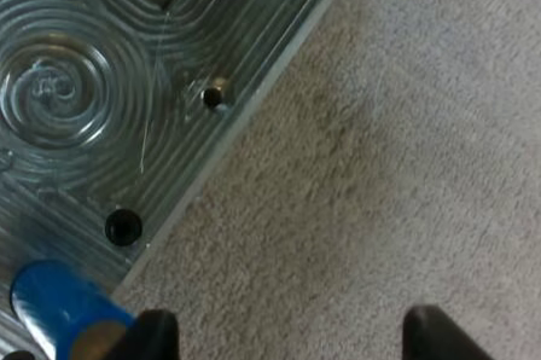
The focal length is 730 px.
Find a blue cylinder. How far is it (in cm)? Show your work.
Location: (65, 311)
Opposite edges: (37, 341), (90, 281)
Apparent size = sqrt((90 - 37)**2 + (341 - 281)**2) = 80 px
Real size ~ 2.0 cm
Distance = focal length * real size / apparent size = 730 * 2.0 / 80 = 18.2 cm
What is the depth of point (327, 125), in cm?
29.3
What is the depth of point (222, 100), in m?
0.217
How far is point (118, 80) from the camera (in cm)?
20.5
